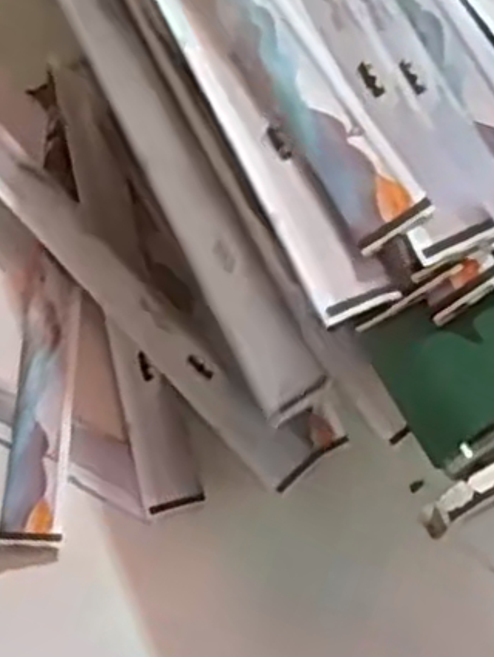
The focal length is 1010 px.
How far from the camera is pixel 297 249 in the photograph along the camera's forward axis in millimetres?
383

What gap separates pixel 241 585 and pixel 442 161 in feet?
0.763

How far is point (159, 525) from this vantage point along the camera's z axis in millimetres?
504

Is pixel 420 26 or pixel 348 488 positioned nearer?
pixel 420 26

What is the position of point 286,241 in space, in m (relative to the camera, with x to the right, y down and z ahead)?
(0.015, -0.033, 0.385)

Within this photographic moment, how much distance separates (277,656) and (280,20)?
0.950ft

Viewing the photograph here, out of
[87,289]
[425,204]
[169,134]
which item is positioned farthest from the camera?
[87,289]

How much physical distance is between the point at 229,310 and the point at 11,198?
0.177 meters

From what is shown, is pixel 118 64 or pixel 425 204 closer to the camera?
pixel 425 204

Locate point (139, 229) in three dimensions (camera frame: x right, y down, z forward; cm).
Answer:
(-5.8, -5.4, 55.3)

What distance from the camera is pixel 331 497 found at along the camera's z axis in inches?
19.78

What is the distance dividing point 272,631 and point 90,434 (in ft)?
0.437

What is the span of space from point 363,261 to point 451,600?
199 mm

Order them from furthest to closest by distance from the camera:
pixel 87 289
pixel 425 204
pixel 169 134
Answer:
pixel 87 289 → pixel 169 134 → pixel 425 204

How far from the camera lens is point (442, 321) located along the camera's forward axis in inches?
14.79

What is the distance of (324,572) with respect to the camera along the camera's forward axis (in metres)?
0.493

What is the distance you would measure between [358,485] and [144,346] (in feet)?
0.430

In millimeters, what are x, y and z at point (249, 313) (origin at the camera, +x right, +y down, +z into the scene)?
(1, -6, 442)

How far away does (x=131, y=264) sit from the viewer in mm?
547

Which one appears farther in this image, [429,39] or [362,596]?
[362,596]

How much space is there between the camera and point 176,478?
0.510 meters

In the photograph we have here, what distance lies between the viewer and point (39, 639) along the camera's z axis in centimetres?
49.3

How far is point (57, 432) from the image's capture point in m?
0.516
